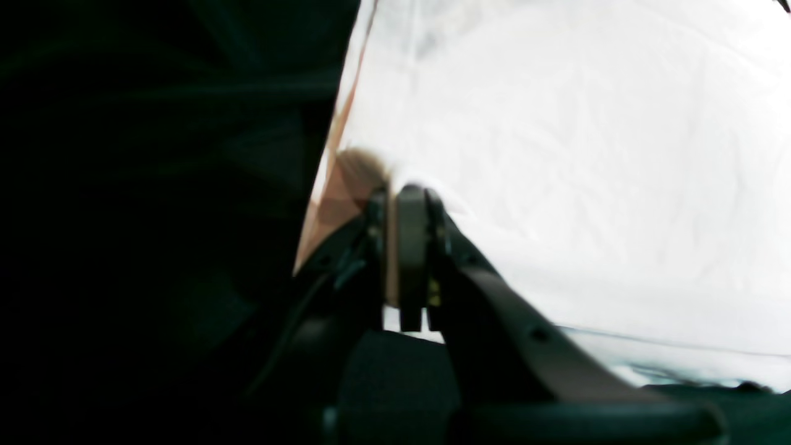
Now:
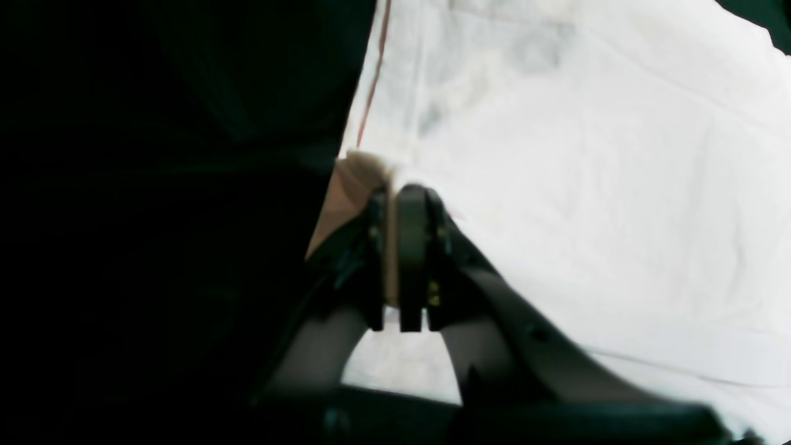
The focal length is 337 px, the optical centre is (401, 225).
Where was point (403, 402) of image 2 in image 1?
hidden
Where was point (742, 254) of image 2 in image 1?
[736, 179]
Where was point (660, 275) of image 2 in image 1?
[654, 196]
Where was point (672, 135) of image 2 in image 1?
[664, 65]
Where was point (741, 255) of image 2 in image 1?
[734, 179]
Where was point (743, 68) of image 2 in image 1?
[736, 2]
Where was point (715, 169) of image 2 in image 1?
[708, 97]
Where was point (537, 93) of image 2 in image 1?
[530, 24]
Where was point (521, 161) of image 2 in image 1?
[515, 87]
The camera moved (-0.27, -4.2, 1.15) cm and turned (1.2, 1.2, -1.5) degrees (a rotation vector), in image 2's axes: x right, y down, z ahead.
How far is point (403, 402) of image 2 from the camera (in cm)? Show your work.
In image 1: hidden, so can't triangulate
Depth by eye ≈ 16.0 cm
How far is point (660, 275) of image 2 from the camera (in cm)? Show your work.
In image 1: (654, 196)
Lens distortion: small
With the camera's turn undone = (654, 196) rotated by (-1.2, -1.2, 1.5) degrees = (643, 210)
Shift in y = 210 - 275 = -65 px
Pixels from centre = 210 - 225 = -15 px
Depth = (focal length · move down - pixels from centre · move ahead) / shift = (337 · (-4.2) - (-15) · 1.15) / (-65) = (-1415.4 - (-17.25)) / (-65) = -1398.15 / (-65) = 21.5 cm
